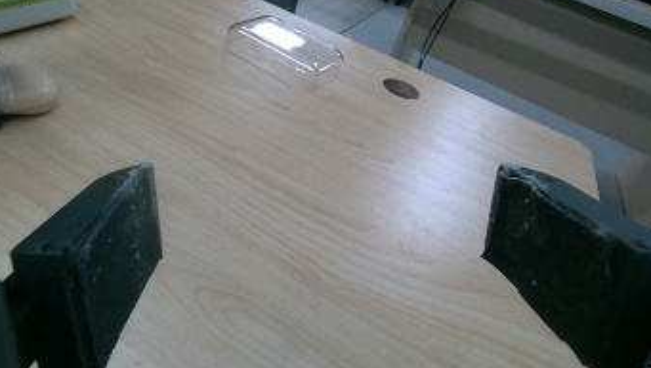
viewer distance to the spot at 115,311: 3in
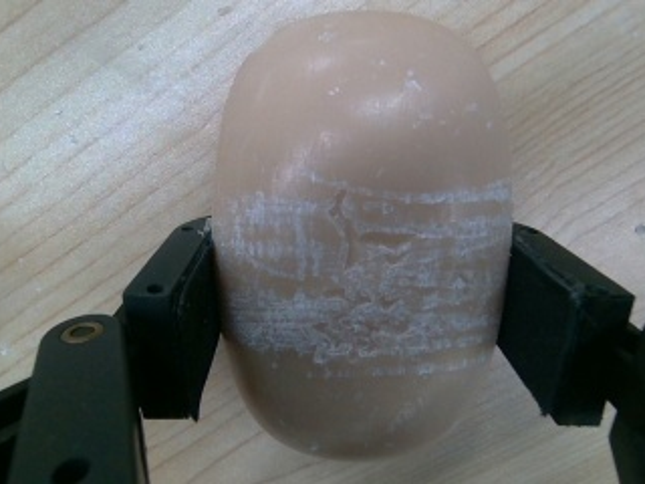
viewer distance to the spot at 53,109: 4in
